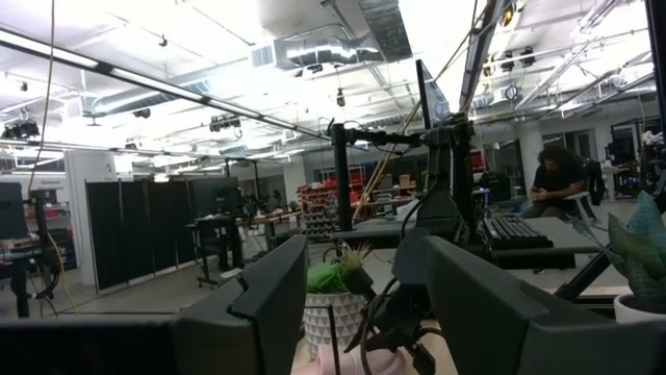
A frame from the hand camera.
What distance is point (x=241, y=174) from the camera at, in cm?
~509.1 centimetres
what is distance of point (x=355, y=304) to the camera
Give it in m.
~0.594 metres
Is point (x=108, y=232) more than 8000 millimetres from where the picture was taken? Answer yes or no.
no
